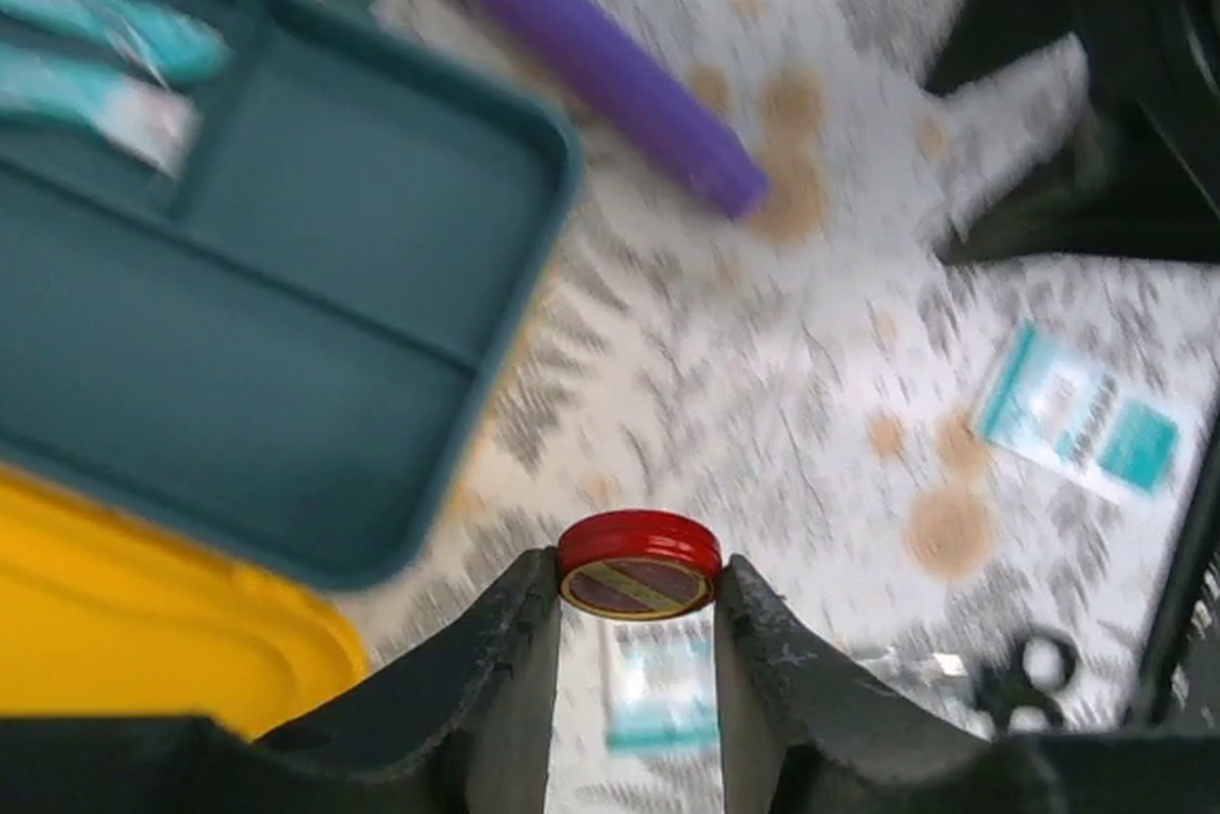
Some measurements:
Does the small teal packet at x=1064, y=413 fit in 5.3 in of space side to side? -> yes
For a two-finger grasp, how wide is the lid at x=639, y=555? [inches] Tell me briefly. -> I'd say 0.9 in.
Compare the lid at x=639, y=555 with the small teal packet at x=1064, y=413: which one is closer to the camera? Tell me briefly. -> The lid is the nearer one.
Could you estimate how far the purple tube at x=584, y=53 is from the camera? [inches] Tell me briefly. -> That's 14.3 in.
